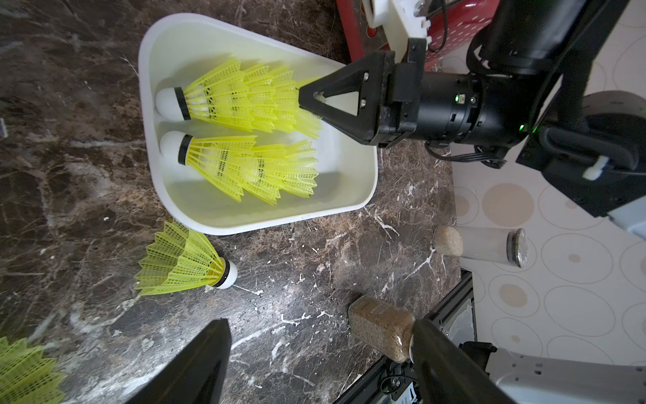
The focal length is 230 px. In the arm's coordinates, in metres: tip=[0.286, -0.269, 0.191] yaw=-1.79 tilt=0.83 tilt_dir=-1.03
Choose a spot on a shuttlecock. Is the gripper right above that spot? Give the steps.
Shuttlecock: at (182, 264)
Spot straight below the gripper: (220, 266)
Error right in the image ≈ -0.034 m
Error up in the image ≈ 0.011 m
Image right, in the arm's axes = (cos(yaw), sin(yaw)) = (cos(-1.79), sin(-1.79)) = (-0.217, -0.976)
Image up, in the arm's axes = (-sin(yaw), cos(yaw)) = (0.976, -0.217)
Move = error right · image right + error up · image up = -0.034 · (-0.217, -0.976) + 0.011 · (0.976, -0.217) = (0.018, 0.031) m
Goal = tip + move = (0.286, -0.269) + (0.018, 0.031) = (0.304, -0.238) m
Distance to move = √(0.018² + 0.031²) = 0.036 m
Lined up (within 0.02 m)? 0.036 ≥ 0.02, so no
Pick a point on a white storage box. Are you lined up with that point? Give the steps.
White storage box: at (189, 42)
Spot straight below the gripper: (220, 266)
Error right in the image ≈ -0.034 m
Error up in the image ≈ 0.180 m
Image right, in the arm's axes = (cos(yaw), sin(yaw)) = (cos(-1.79), sin(-1.79)) = (-0.217, -0.976)
Image up, in the arm's axes = (-sin(yaw), cos(yaw)) = (0.976, -0.217)
Move = error right · image right + error up · image up = -0.034 · (-0.217, -0.976) + 0.180 · (0.976, -0.217) = (0.183, -0.006) m
Goal = tip + move = (0.286, -0.269) + (0.183, -0.006) = (0.469, -0.275) m
Distance to move = √(0.183² + (-0.006)²) = 0.183 m
Lined up (within 0.02 m)? 0.183 ≥ 0.02, so no
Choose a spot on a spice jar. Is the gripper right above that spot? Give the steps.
Spice jar: at (380, 323)
Spot straight below the gripper: (220, 266)
Error right in the image ≈ 0.200 m
Error up in the image ≈ -0.091 m
Image right, in the arm's axes = (cos(yaw), sin(yaw)) = (cos(-1.79), sin(-1.79)) = (-0.217, -0.976)
Image up, in the arm's axes = (-sin(yaw), cos(yaw)) = (0.976, -0.217)
Move = error right · image right + error up · image up = 0.200 · (-0.217, -0.976) + (-0.091) · (0.976, -0.217) = (-0.132, -0.175) m
Goal = tip + move = (0.286, -0.269) + (-0.132, -0.175) = (0.154, -0.444) m
Distance to move = √((-0.132)² + (-0.175)²) = 0.219 m
Lined up (within 0.02 m)? 0.219 ≥ 0.02, so no
